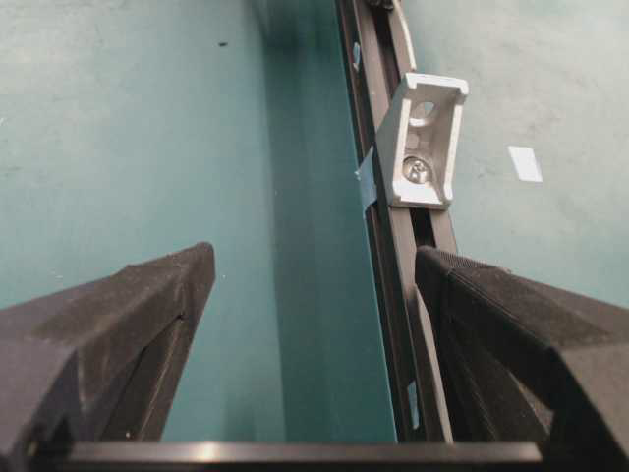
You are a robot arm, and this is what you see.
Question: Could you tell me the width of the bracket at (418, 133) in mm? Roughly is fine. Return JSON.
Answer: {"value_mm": 24}

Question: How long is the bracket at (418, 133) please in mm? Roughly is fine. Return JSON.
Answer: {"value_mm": 37}

